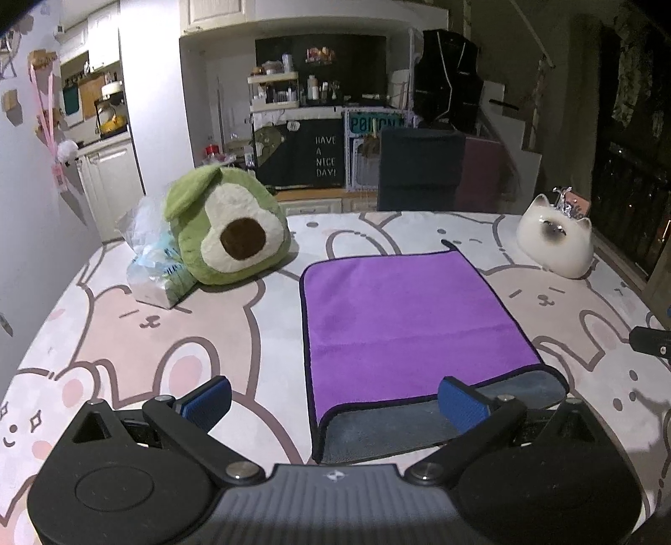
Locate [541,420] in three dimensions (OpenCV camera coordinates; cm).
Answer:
(6.8, 3.8, 8.1)

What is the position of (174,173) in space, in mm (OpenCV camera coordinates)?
(-1097, -912, 1814)

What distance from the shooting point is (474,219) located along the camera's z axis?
2.119ft

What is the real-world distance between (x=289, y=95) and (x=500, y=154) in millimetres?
1440

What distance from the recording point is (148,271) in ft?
1.280

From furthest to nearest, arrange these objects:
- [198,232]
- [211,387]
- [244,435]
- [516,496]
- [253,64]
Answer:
[253,64], [198,232], [244,435], [211,387], [516,496]

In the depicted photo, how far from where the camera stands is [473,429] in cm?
7.4

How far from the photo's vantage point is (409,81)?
1.587 m

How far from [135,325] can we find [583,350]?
26.11 inches

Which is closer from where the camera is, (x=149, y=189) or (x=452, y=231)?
(x=452, y=231)

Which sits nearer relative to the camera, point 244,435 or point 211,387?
point 211,387

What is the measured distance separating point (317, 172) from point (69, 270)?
169.1cm

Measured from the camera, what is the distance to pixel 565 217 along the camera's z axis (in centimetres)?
45.3

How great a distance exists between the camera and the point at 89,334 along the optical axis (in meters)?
0.382

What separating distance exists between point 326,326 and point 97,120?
2588 millimetres

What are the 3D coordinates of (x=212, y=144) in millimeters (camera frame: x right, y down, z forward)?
(-935, -1241, 2053)

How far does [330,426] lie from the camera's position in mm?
273

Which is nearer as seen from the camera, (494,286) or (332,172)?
(494,286)

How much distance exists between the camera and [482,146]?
163.4 centimetres

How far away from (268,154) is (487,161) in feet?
4.815

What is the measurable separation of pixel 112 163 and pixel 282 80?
1336 millimetres

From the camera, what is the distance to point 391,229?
0.598 metres

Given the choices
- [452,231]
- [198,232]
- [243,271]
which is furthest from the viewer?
[452,231]
